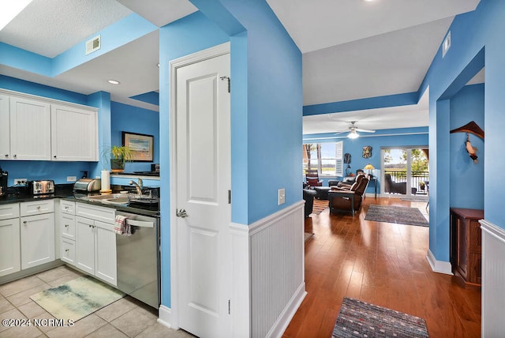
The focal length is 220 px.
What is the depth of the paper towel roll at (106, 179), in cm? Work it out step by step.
Edges: (105, 169), (105, 192)
True span ~ 32.1 cm
Apparent span = 192 - 169 = 23 px
Distance from the camera = focal length * true span / apparent span = 220 * 32.1 / 23 = 307.0 cm
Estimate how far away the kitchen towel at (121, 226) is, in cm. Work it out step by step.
Edges: (122, 215), (122, 235)
True span ~ 18.0 cm
Apparent span = 235 - 215 = 20 px
Distance from the camera = focal length * true span / apparent span = 220 * 18.0 / 20 = 198.0 cm
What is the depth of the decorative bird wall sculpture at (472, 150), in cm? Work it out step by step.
Edges: (466, 133), (477, 163)
True span ~ 38.1 cm
Apparent span = sqrt((477 - 466)**2 + (163 - 133)**2) = 32 px
Distance from the camera = focal length * true span / apparent span = 220 * 38.1 / 32 = 261.9 cm
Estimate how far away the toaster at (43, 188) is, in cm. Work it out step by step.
Edges: (28, 186), (54, 185)
True span ~ 35.9 cm
Apparent span = sqrt((54 - 28)**2 + (186 - 185)**2) = 26 px
Distance from the camera = focal length * true span / apparent span = 220 * 35.9 / 26 = 303.8 cm
